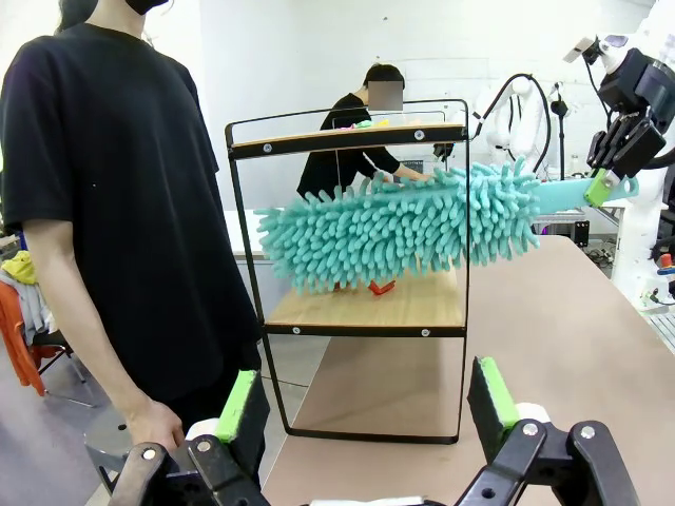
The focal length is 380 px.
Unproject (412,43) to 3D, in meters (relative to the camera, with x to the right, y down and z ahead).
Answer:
(0.594, -2.038, 2.956)

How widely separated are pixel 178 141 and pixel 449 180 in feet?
1.465

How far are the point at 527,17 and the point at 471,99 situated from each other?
1.025 meters

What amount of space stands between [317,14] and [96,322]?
352.5cm

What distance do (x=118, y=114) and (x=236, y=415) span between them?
0.476 meters

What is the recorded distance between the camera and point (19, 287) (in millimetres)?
1263

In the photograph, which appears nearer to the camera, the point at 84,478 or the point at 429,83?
the point at 84,478

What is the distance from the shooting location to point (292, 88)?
2.991 metres

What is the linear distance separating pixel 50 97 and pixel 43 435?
1877 millimetres

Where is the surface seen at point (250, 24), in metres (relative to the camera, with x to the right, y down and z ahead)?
(-0.638, -1.644, 2.115)

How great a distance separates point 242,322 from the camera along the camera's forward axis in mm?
677

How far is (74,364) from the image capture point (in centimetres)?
184.2

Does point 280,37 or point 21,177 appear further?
point 280,37

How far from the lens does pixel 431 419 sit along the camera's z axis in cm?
44.4

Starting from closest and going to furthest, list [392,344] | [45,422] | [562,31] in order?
[392,344] < [45,422] < [562,31]

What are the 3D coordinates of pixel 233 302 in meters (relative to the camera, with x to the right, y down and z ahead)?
(-0.203, 0.054, 0.662)

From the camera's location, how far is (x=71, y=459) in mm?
1262

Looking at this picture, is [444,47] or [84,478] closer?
[84,478]

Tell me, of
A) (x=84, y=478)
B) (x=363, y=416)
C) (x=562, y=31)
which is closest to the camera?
(x=363, y=416)

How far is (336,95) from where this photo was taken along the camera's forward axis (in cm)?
324.8

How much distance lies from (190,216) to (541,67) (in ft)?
11.502

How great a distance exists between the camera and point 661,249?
0.782 metres

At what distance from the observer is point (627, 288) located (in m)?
0.831
